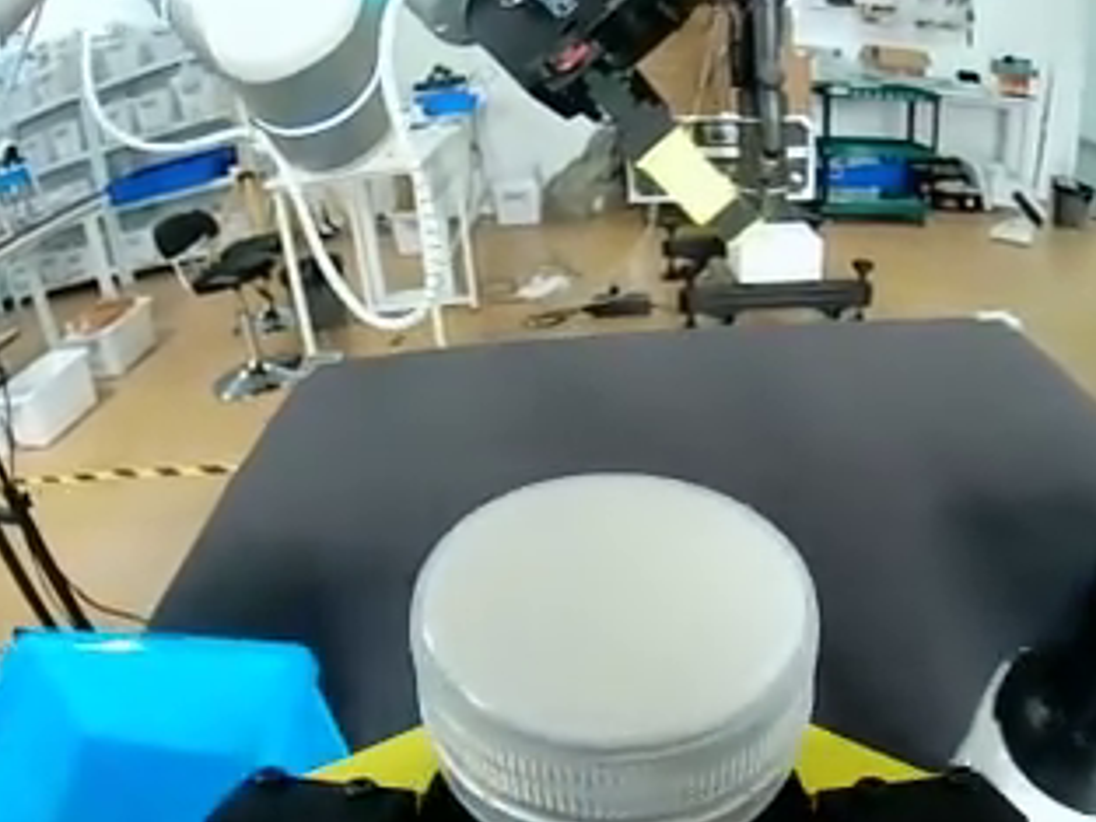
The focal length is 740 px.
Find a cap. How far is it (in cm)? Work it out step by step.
Position in the image: (614, 634)
Opposite edges: (414, 671), (810, 671)
Apparent span = 810 - 414 = 396 px
Actual span: about 4.2 cm
Distance = focal length * actual span / apparent span = 740 * 4.2 / 396 = 7.8 cm
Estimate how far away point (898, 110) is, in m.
3.661
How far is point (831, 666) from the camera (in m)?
0.336
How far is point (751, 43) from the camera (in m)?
2.128
